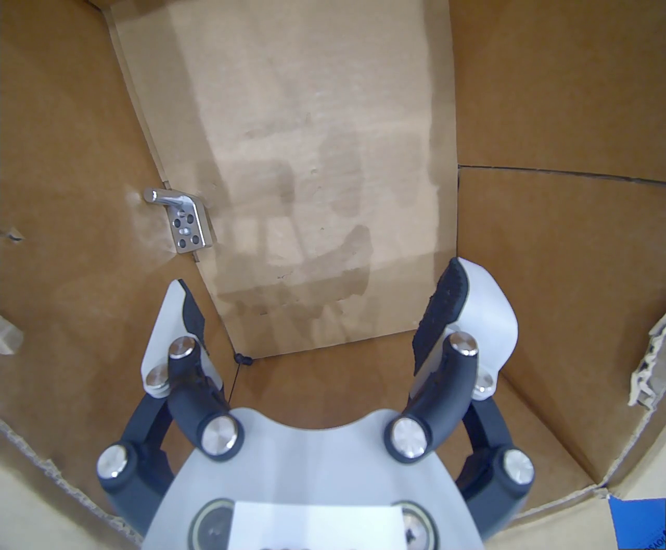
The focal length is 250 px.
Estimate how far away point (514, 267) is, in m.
0.15
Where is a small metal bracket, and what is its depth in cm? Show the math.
Position in the image: (188, 220)
Edge pixels: (166, 190), (203, 247)
Span in the image = √((203 − 166)² + (247 − 190)²) = 68 px
Real span ≈ 4.4 cm
Depth = focal length × real span / span in the image = 250 × 4.4 / 68 = 16.2 cm
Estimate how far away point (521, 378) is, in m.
0.16
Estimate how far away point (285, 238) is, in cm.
20.0
